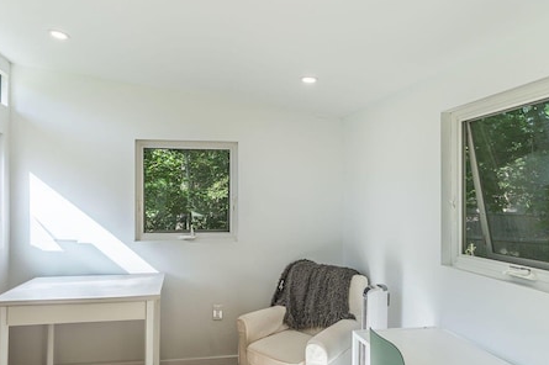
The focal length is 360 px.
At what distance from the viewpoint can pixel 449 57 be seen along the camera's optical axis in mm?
2119

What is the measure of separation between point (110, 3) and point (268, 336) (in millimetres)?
2390

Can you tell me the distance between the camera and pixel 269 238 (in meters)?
3.25

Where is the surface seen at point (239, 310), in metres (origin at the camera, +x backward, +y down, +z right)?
(-3.12, 1.13, -0.31)

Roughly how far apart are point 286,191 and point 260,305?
1.04m

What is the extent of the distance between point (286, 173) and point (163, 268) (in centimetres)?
138

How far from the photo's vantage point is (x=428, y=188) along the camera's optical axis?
239cm

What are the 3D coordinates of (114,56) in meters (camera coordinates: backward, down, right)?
(-2.48, -0.87, -1.11)

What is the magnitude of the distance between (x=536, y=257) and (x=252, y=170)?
81.8 inches

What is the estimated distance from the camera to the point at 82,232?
2.83m

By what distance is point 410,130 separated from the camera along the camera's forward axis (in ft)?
8.48

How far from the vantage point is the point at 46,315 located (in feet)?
6.84

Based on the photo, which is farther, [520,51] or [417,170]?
[417,170]

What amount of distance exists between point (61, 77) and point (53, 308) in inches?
74.0

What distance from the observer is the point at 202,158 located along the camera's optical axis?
3.22 m

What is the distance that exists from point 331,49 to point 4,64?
96.8 inches

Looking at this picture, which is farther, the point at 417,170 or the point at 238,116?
the point at 238,116

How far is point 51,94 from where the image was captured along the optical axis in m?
2.87

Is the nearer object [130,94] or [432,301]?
[432,301]

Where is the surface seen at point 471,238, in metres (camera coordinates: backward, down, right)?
(-2.20, 0.33, 1.13)

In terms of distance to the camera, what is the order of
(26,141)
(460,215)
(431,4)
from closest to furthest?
(431,4), (460,215), (26,141)

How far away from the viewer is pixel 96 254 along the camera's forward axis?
285cm

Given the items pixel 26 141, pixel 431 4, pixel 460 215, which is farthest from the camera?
pixel 26 141
